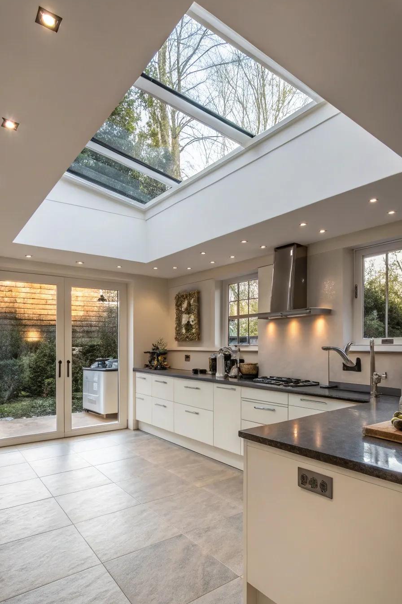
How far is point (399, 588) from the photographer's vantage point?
1197 millimetres

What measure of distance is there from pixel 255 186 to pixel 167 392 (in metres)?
2.78

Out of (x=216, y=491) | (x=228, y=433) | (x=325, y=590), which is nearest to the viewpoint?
(x=325, y=590)

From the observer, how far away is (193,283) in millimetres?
5503

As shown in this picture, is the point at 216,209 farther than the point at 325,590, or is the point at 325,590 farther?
the point at 216,209

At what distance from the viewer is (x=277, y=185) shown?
297 centimetres

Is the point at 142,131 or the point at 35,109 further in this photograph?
the point at 142,131

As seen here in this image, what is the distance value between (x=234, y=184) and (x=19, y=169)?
1781mm

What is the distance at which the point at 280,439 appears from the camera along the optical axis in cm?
162

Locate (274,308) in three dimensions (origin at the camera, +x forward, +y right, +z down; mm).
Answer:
(3853, 733, 64)

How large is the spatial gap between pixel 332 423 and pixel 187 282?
3.87m

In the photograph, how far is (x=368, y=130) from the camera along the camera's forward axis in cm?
186

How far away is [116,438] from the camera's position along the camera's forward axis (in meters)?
5.04

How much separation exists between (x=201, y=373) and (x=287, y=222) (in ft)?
8.05

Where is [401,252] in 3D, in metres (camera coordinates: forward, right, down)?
(3.30, 1.70, -0.42)

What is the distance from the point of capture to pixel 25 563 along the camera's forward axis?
2231mm

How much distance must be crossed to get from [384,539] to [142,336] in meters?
4.68

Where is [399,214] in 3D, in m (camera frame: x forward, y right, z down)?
(2.97, 1.51, -0.66)

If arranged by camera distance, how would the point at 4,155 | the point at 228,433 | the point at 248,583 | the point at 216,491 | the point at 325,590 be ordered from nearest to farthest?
the point at 325,590
the point at 248,583
the point at 4,155
the point at 216,491
the point at 228,433

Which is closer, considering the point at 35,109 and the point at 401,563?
the point at 401,563

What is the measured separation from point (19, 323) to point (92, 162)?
87.6 inches

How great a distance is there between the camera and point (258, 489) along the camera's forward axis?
5.61ft

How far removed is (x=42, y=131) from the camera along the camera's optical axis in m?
1.93
